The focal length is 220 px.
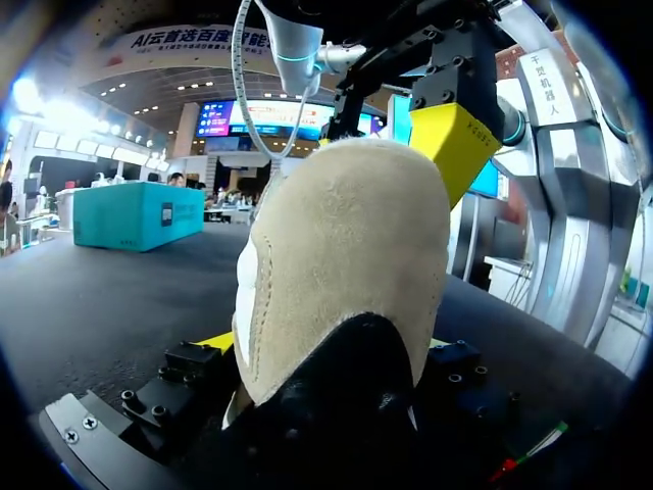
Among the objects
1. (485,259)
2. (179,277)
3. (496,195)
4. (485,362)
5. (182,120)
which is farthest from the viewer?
(182,120)

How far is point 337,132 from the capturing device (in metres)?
0.129

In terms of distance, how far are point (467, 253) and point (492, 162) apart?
1555 millimetres

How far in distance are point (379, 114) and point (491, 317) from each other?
22.300 feet

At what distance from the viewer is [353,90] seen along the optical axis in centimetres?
11.8

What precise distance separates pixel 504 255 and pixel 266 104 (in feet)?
23.823

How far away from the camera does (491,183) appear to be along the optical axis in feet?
4.668

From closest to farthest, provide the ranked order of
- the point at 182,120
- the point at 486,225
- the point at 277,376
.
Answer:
the point at 277,376 < the point at 486,225 < the point at 182,120

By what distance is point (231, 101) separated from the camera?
564.2cm

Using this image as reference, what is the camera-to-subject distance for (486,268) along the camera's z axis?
1.657m

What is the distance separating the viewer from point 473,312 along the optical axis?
0.226m

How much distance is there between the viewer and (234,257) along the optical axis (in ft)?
1.258

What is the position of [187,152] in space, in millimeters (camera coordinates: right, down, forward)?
(-4444, -3162, 5454)

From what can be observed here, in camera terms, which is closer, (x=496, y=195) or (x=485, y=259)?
(x=485, y=259)

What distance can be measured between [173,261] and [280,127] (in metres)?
6.884

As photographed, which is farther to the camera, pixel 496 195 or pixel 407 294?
pixel 496 195

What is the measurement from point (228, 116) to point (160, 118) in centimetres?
251.1

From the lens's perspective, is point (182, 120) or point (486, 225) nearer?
point (486, 225)

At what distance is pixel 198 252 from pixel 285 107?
705.7cm

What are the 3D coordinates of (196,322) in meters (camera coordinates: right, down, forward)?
(-0.112, 0.063, 0.159)

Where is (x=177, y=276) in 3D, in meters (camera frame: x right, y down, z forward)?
(-0.204, 0.036, 0.248)

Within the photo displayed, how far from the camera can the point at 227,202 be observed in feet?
12.192

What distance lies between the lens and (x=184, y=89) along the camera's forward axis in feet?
14.436
